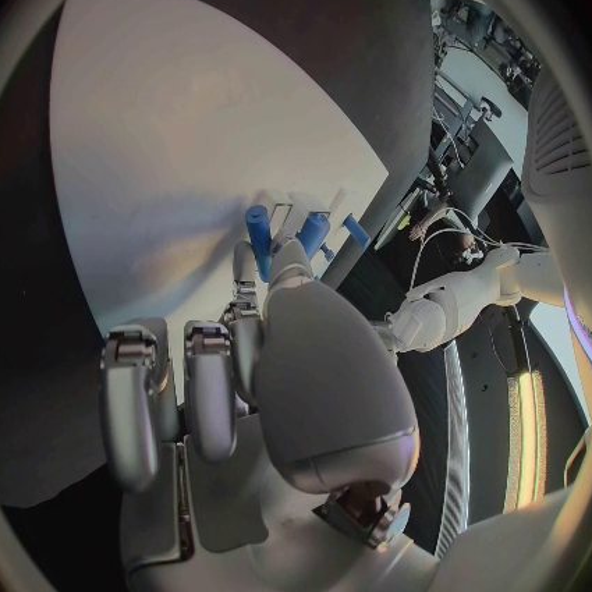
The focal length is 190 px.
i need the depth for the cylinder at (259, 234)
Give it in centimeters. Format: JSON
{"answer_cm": 11.1}
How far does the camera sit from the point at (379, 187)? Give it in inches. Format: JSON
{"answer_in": 11.8}
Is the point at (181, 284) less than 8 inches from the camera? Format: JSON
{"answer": true}
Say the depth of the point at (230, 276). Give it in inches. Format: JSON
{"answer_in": 6.0}
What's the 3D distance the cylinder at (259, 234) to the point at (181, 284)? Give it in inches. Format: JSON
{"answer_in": 2.3}
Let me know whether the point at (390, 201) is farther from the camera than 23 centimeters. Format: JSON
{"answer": true}
